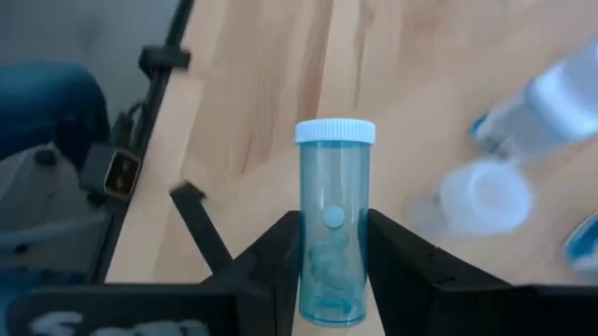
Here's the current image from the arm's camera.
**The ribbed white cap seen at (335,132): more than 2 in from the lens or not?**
yes

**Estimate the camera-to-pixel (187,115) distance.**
13.7 in

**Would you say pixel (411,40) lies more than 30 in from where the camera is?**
no

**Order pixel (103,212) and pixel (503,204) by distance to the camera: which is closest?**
pixel (503,204)

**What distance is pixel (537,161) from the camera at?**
7.6 in

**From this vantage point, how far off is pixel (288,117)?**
13.9 in

